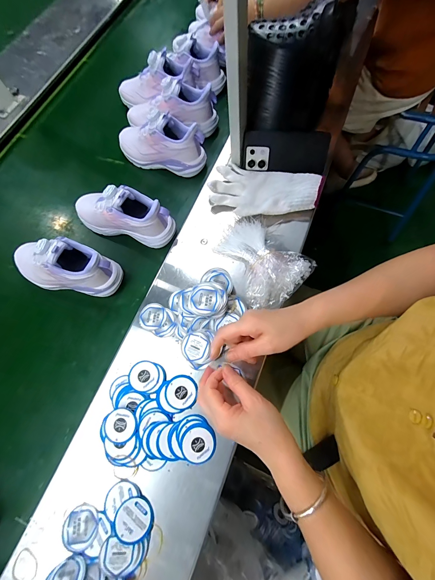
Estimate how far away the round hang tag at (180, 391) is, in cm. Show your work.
Edge pixels: (159, 392), (197, 392)
Real size ≈ 5.8 cm
Size in pixels = 197 − 159 = 38 px
Focal length ≈ 260 px
Depth = focal length × real size / size in pixels = 260 × 5.8 / 38 = 39.7 cm
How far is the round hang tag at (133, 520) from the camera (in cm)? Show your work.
Edge pixels: (133, 497), (133, 544)
Real size ≈ 6.4 cm
Size in pixels = 544 − 497 = 47 px
Depth = focal length × real size / size in pixels = 260 × 6.4 / 47 = 35.4 cm
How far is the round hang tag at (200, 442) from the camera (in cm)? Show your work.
Edge pixels: (197, 425), (197, 464)
Real size ≈ 5.6 cm
Size in pixels = 464 − 425 = 39 px
Depth = focal length × real size / size in pixels = 260 × 5.6 / 39 = 37.3 cm
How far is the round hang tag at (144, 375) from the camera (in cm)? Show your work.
Edge pixels: (128, 376), (165, 376)
Real size ≈ 5.9 cm
Size in pixels = 165 − 128 = 37 px
Depth = focal length × real size / size in pixels = 260 × 5.9 / 37 = 41.5 cm
